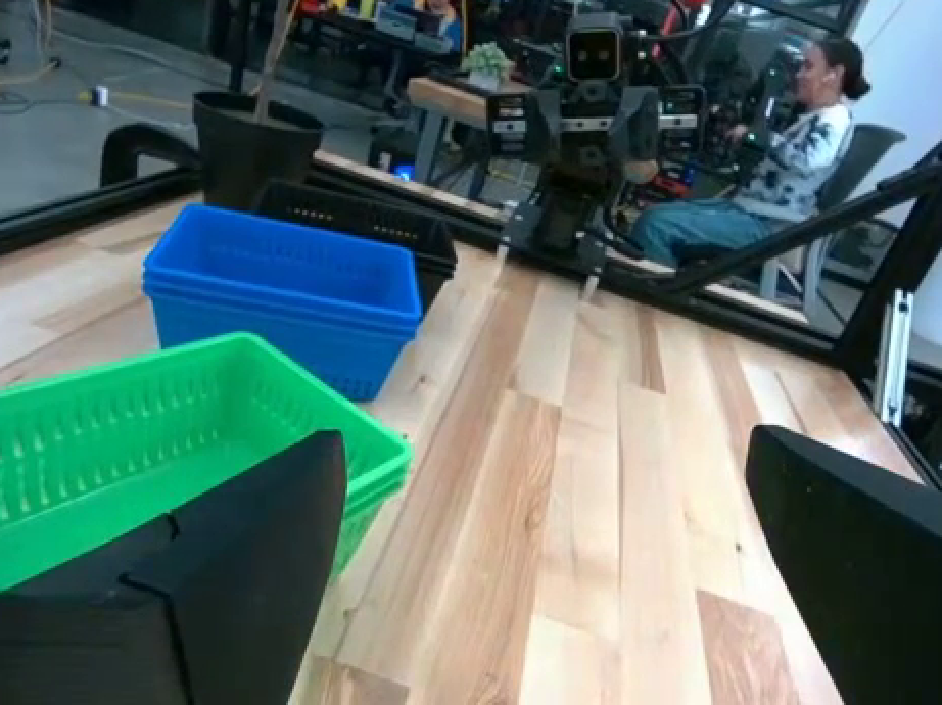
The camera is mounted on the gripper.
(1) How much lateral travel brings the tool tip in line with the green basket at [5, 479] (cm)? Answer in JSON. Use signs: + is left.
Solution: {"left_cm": 19.8}
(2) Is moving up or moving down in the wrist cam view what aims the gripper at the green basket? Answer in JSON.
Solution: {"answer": "down"}
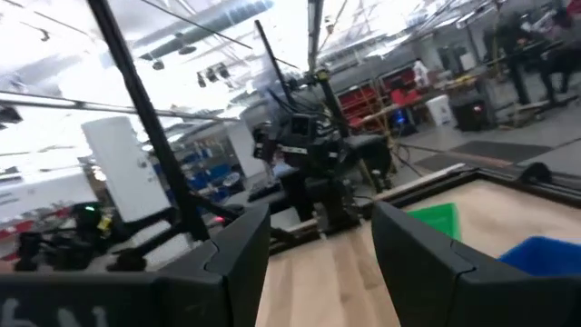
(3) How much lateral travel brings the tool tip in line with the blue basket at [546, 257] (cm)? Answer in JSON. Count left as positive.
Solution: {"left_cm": -27.2}
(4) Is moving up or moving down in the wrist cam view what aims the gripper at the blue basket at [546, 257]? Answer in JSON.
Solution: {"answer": "down"}
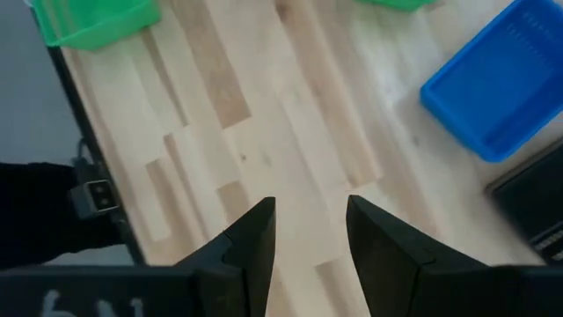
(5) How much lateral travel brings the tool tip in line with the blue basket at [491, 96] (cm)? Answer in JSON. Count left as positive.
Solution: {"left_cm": -24.7}
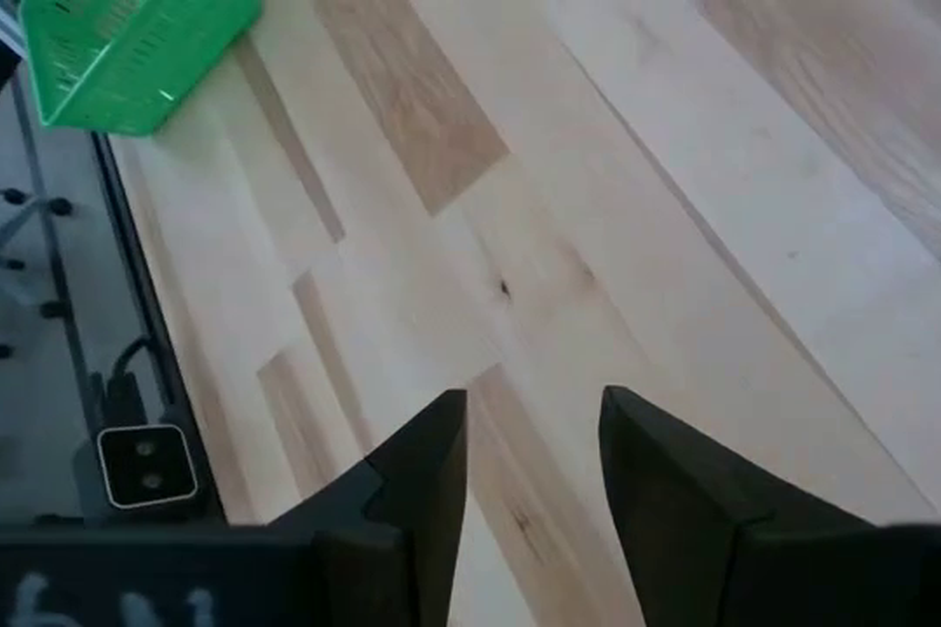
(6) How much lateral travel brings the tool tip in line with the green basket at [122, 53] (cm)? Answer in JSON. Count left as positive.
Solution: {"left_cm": 22.3}
